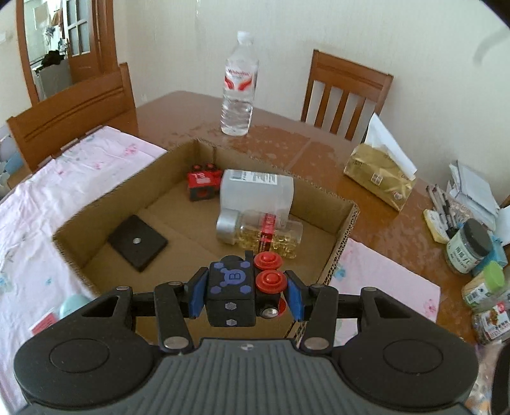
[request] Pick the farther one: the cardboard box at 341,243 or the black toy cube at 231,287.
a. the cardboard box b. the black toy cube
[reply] a
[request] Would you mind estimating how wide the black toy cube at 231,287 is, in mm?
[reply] 24 mm
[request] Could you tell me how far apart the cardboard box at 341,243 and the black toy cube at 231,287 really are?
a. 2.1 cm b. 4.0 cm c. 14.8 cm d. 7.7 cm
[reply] c
